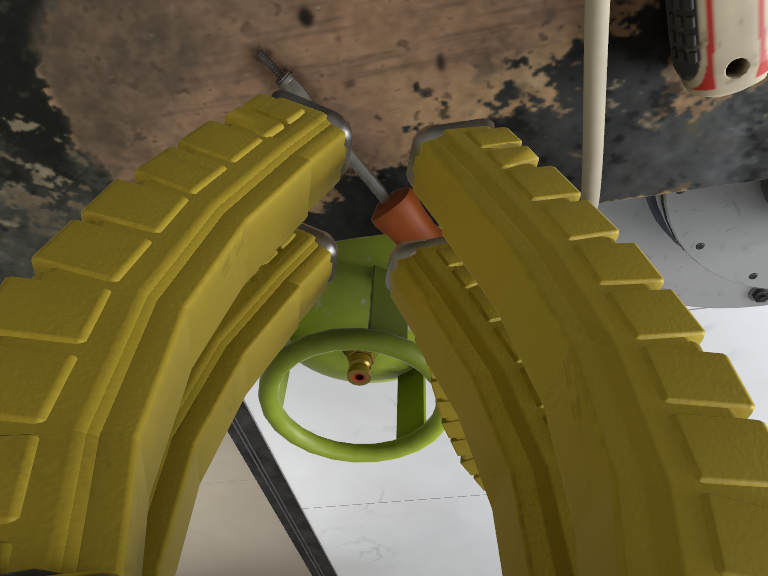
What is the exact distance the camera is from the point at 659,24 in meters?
0.229

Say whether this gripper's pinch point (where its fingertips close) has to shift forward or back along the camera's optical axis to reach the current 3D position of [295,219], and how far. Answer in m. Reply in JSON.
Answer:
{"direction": "back", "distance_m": 0.027}

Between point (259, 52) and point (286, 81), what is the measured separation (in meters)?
0.014

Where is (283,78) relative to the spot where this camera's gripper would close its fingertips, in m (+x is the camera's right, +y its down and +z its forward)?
(-0.034, -0.059, 0.094)

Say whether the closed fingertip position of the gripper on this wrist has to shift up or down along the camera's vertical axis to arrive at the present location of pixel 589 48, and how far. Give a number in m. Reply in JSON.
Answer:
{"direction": "up", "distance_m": 0.057}

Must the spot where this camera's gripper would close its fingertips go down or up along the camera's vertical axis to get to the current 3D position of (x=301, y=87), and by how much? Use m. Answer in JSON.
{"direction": "up", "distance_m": 0.057}

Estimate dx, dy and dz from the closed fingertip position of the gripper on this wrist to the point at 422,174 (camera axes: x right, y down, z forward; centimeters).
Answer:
(1.1, -0.5, -1.6)

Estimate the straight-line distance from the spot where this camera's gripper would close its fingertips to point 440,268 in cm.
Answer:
2.1

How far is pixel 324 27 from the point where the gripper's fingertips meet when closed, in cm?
11.7

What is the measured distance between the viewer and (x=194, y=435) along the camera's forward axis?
105 mm

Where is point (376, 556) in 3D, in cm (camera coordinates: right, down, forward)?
(-1.6, 56.2, 137.2)

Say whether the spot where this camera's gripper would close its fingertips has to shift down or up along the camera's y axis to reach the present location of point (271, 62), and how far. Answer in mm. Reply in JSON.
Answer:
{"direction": "up", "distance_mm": 64}

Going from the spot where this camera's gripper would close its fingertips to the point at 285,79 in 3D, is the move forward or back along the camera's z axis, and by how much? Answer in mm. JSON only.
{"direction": "forward", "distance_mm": 94}

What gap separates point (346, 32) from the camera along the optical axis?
0.235m

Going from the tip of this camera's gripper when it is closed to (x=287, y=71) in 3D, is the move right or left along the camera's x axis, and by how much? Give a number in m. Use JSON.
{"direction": "left", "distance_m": 0.032}

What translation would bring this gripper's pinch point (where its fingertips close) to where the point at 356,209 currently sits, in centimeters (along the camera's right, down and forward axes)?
(-0.9, -1.6, 13.9)

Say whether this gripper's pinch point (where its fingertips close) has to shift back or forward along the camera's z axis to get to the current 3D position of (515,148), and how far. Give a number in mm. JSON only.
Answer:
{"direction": "back", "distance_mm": 18}

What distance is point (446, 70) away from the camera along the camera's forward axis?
0.796ft
